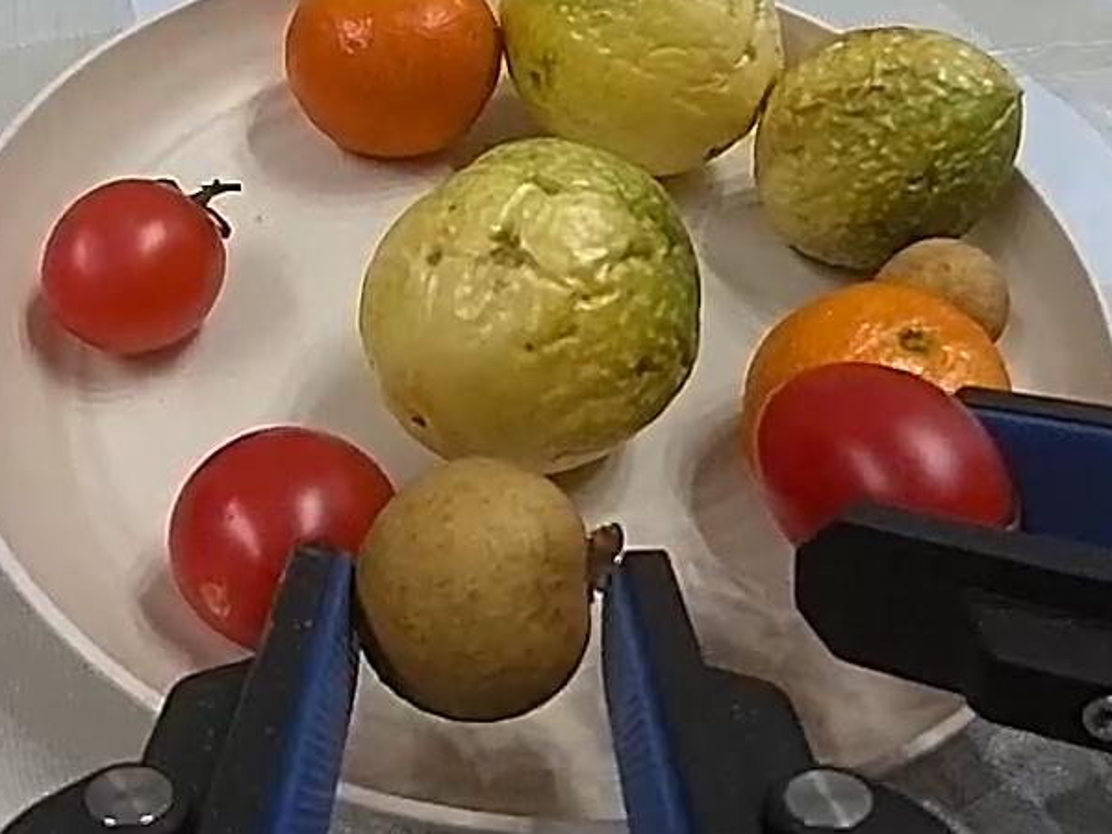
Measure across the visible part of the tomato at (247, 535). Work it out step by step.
Actual size ≈ 3.5 cm
Edge pixels: (181, 599), (346, 441)
Apparent size = sqrt((346 - 181)^2 + (599 - 441)^2) = 228 px
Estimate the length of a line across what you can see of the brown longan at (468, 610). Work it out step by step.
Actual size ≈ 3.2 cm
Edge pixels: (431, 714), (521, 469)
Apparent size = sqrt((521 - 431)^2 + (714 - 469)^2) = 261 px
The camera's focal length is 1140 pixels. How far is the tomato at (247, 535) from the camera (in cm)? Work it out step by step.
Depth = focal length * actual size / apparent size = 1140 * 3.5 / 228 = 17.5 cm
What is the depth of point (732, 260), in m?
0.256
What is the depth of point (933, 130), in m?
0.220
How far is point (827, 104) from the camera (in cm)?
22.8
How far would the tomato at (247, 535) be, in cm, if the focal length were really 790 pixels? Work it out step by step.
Depth = focal length * actual size / apparent size = 790 * 3.5 / 228 = 12.1 cm
